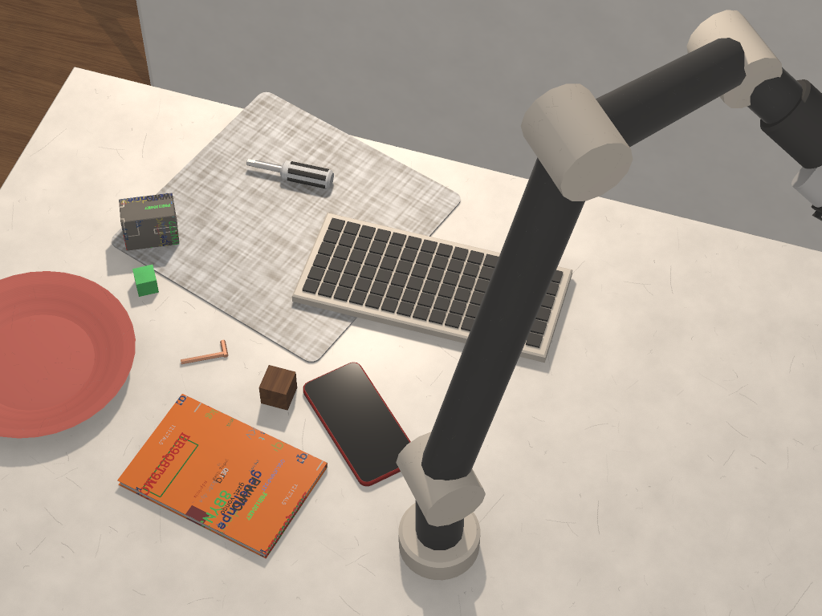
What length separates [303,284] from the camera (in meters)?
2.072

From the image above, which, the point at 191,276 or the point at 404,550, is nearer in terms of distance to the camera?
the point at 404,550

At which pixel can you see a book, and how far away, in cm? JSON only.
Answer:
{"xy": [223, 475], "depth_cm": 192.8}

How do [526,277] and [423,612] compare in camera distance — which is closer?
[526,277]

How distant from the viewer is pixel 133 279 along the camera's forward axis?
209.7 cm

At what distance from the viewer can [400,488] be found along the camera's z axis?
1930mm

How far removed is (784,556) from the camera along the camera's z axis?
188.0cm

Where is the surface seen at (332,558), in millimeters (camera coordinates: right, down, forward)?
(-82, 263, 1879)

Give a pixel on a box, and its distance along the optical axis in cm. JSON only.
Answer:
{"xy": [148, 221], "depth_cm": 208.2}

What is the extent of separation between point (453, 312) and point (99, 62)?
5.802 feet

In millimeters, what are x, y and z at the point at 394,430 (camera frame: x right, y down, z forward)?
(-18, 134, 1964)

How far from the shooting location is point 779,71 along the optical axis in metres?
1.719

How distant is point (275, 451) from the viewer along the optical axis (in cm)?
194.5

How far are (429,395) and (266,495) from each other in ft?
0.725

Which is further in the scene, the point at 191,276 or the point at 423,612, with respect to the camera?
the point at 191,276

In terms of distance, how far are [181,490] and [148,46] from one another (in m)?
0.865

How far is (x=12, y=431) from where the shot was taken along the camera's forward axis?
76.79 inches

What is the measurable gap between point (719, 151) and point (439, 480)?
0.809 metres

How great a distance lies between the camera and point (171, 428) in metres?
1.963
